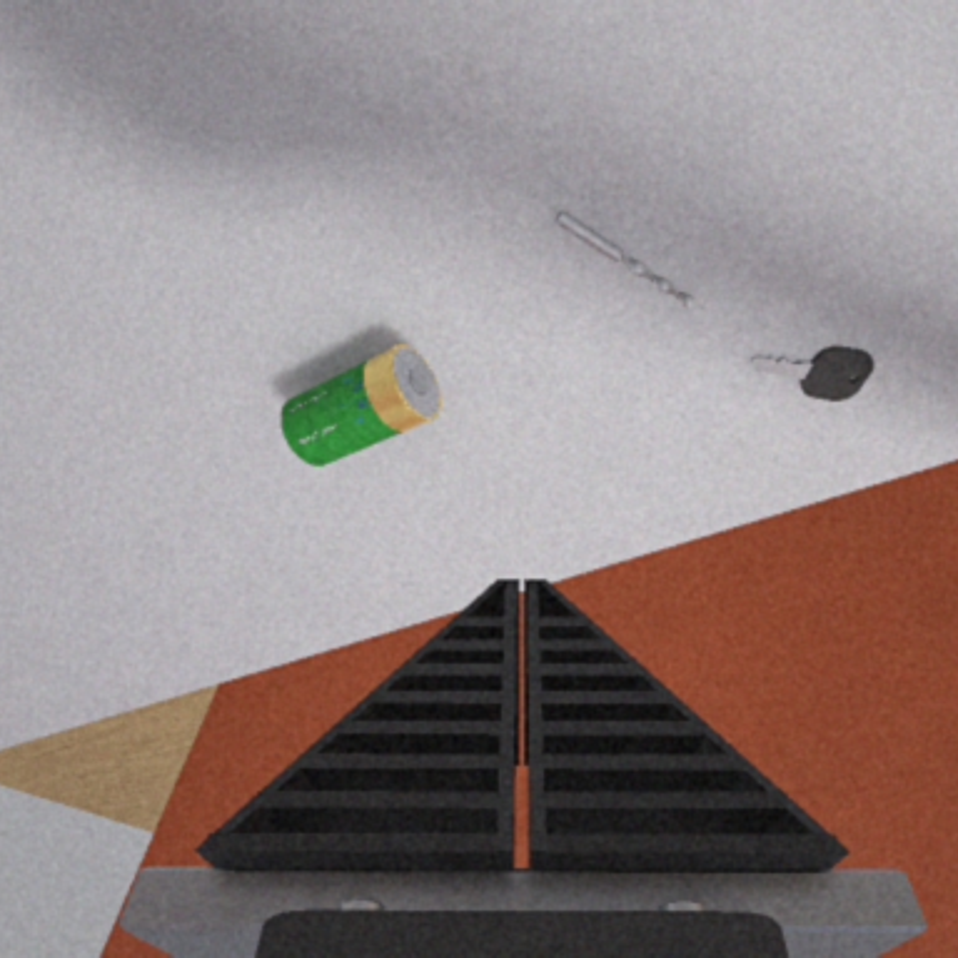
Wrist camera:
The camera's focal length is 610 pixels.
Is the gap between the fingertips and the key smaller than 28cm? Answer yes or no.
yes

Project the fingertip-to-drill bit vector onto the approach axis: how long is it, in centimetres? Use a full sentence.
Moving straight along its axis, the tool tip reaches the level of the drill bit after 14.5cm.

If we only count the gripper's forward direction, how far is the battery from the fingertips, in centimetres? Use a full sentence.
The forward offset of the battery from the gripper's fingertips along the tool axis is 12.8cm.

What about the spot at (x=901, y=133), within 10cm of the jaw tips? Answer yes or no.
no

